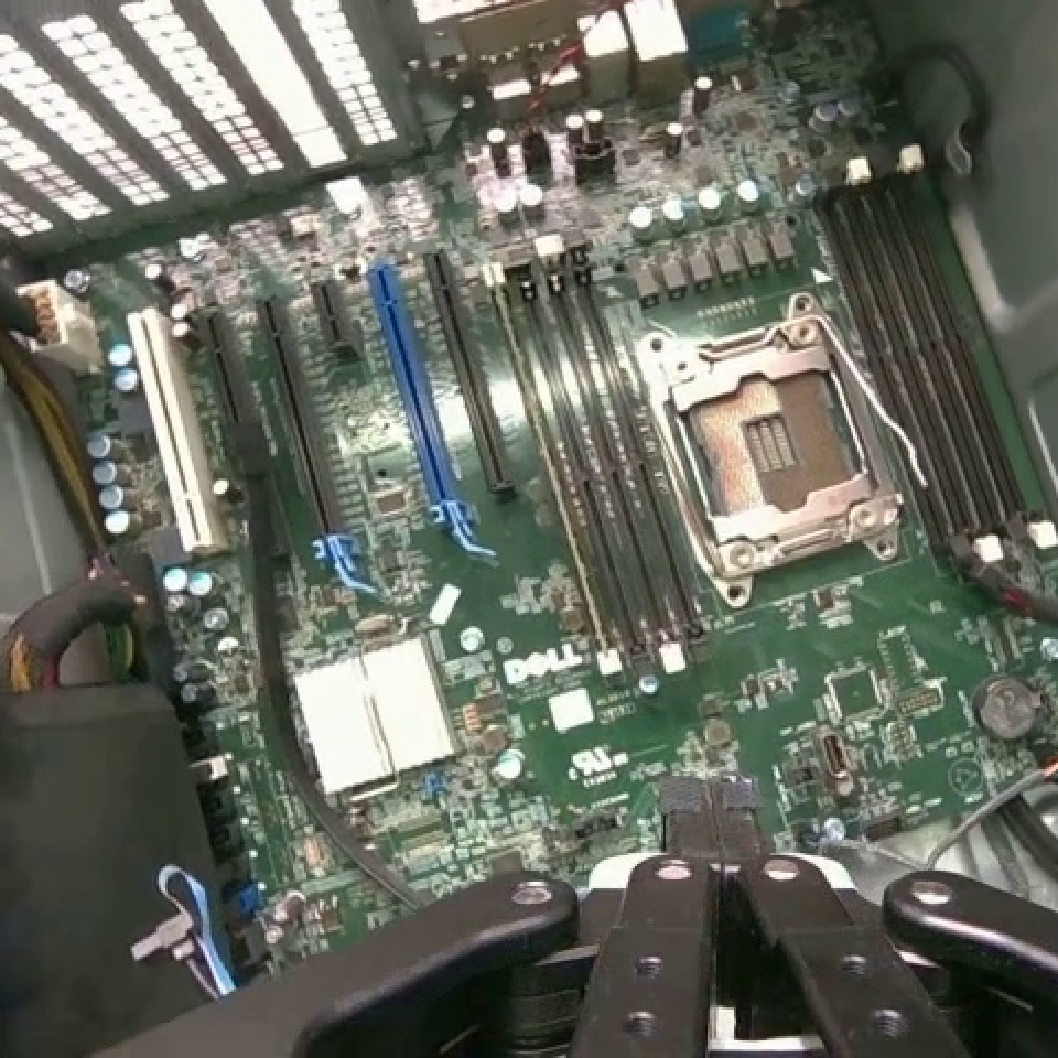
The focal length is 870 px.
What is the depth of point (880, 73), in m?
0.335
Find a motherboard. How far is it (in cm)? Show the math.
Position in the image: (622, 386)
Edge pixels: (170, 628), (997, 372)
Span in pixels = sqrt((997 - 170)^2 + (628 - 372)^2) = 866 px
Physical span ≈ 31.2 cm
Distance from the camera = focal length * physical span / span in pixels = 870 * 31.2 / 866 = 31.3 cm
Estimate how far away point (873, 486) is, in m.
0.312
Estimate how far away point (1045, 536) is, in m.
0.298
